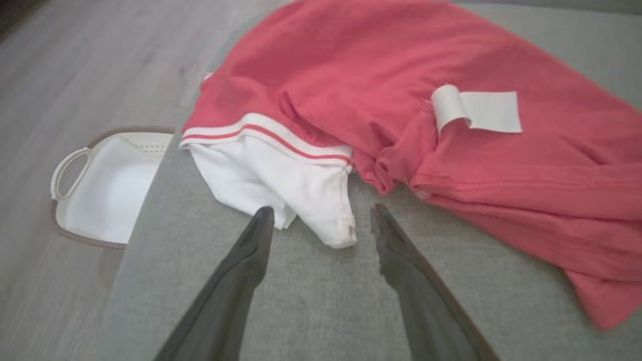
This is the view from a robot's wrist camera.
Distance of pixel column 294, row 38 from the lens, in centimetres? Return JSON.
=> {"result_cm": 17.2}
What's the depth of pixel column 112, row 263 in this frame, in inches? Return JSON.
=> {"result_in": 19.6}
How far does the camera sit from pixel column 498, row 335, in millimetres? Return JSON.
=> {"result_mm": 110}
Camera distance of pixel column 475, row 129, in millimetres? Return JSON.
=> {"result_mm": 132}
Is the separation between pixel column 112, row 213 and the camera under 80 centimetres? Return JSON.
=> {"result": true}
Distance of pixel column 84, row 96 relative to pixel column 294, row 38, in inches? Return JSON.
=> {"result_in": 40.6}
